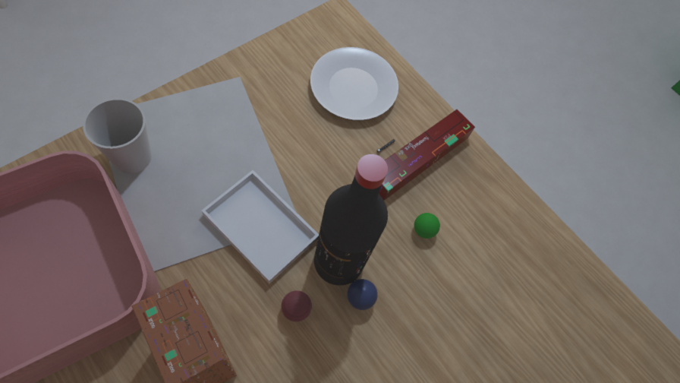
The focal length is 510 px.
From the box at (425, 151), how far is the ball at (362, 294), in cm?
Answer:
26.0
Compute the depth of point (378, 68) in camera coordinates. Measure in cm.
Answer:
91.7
I want to know how far the ball at (362, 294) is from the camera. Measure in cm.
Answer:
70.8
Can you measure the cup at (119, 130) to point (498, 174), in cm?
Answer:
61.3
Measure how far point (378, 68) and point (39, 333) are from each other. Measure in cm.
Answer:
66.6
What's the range from the camera to the box at (425, 151), in cm?
Answer:
82.4
